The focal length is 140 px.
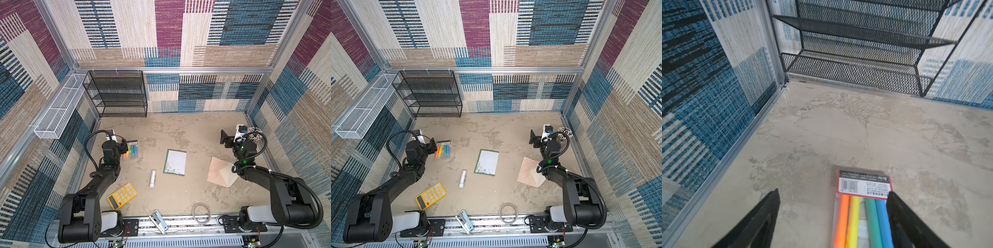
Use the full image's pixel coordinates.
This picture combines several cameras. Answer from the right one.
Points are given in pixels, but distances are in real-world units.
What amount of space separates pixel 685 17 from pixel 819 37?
265 millimetres

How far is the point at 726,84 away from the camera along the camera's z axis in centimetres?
31.4

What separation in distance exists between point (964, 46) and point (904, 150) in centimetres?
29.1

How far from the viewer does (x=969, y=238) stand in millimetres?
202

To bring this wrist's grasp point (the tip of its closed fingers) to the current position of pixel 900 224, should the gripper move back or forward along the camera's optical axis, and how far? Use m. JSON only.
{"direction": "back", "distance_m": 0.019}

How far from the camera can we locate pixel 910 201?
0.762 ft

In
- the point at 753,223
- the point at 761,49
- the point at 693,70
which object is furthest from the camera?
the point at 761,49

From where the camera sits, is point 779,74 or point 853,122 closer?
point 853,122

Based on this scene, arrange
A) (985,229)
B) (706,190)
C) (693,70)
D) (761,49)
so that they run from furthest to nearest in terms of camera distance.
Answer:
(761,49)
(706,190)
(693,70)
(985,229)

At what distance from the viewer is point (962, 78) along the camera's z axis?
37.4 centimetres

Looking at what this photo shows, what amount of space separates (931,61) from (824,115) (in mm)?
323

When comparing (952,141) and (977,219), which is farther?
(952,141)

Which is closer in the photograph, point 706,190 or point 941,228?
point 941,228

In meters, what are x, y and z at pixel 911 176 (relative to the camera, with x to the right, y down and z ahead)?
(0.158, 0.092, 0.258)

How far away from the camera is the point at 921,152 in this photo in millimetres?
291

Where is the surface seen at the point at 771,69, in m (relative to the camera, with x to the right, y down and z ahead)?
(-0.183, -0.169, 0.462)

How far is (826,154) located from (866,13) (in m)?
0.323

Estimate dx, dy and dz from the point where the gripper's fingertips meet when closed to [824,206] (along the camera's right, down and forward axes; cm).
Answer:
(-0.6, 7.7, 13.3)

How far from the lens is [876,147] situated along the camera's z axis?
0.982ft

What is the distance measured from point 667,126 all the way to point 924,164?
0.456m

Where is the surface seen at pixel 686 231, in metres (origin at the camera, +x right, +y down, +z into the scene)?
(-0.204, 0.146, 0.211)

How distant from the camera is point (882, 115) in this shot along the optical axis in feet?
1.187

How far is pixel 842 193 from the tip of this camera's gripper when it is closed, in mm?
143

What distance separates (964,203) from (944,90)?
1.006 ft

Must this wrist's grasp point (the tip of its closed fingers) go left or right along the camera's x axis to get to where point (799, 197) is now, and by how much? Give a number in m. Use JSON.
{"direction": "left", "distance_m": 0.050}

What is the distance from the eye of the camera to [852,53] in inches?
15.26

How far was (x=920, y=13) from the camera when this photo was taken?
11.45 inches
